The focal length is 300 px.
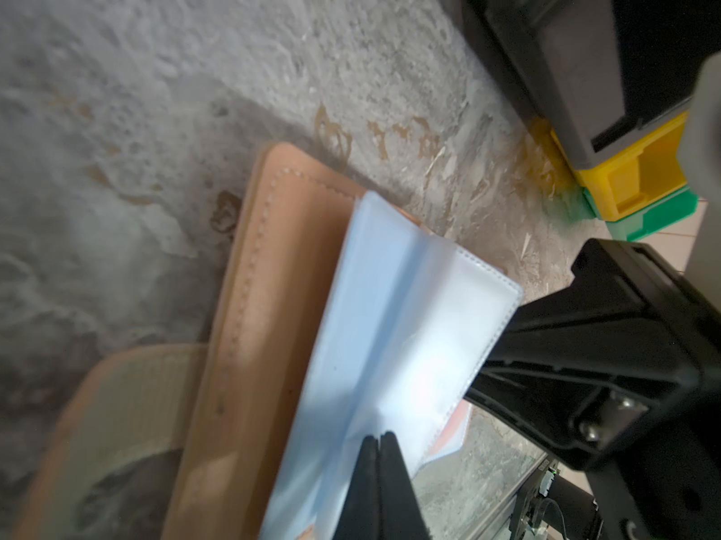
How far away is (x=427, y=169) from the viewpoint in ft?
0.379

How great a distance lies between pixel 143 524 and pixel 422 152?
0.127 m

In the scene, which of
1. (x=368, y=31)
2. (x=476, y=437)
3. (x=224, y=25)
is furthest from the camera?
(x=476, y=437)

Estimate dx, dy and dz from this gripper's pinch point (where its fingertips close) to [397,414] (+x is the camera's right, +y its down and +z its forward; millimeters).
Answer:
(6, -9, 1)

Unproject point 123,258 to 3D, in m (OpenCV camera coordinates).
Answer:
(-0.045, -0.002, 0.061)

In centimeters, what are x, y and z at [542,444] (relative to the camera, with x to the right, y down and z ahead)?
(7.0, 6.2, 11.0)

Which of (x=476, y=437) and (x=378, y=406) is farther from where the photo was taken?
(x=476, y=437)

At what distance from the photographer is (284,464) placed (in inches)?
3.13

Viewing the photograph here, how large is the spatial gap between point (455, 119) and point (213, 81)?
0.091 m

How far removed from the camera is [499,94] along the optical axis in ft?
0.458

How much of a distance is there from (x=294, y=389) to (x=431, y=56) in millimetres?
111

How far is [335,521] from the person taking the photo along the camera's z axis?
91mm

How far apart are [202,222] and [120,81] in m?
0.025

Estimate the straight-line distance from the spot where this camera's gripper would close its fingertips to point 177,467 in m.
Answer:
0.054

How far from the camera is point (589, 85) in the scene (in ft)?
0.365

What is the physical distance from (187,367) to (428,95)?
108 millimetres

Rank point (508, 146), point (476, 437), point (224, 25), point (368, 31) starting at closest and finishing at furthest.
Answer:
point (224, 25) → point (368, 31) → point (508, 146) → point (476, 437)

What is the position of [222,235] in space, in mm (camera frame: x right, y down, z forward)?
(-31, -7, 71)

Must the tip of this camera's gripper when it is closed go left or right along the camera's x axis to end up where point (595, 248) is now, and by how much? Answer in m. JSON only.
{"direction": "right", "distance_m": 0.094}

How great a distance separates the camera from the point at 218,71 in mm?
65

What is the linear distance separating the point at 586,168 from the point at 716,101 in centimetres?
11.1

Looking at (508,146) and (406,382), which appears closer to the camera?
(406,382)

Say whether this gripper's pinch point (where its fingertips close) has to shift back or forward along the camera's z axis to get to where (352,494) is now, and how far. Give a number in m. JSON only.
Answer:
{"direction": "back", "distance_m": 0.024}

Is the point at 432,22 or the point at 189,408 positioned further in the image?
the point at 432,22

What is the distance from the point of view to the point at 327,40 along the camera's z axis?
7.9 cm

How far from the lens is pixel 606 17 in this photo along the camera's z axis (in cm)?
8.9

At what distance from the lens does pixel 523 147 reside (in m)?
0.169
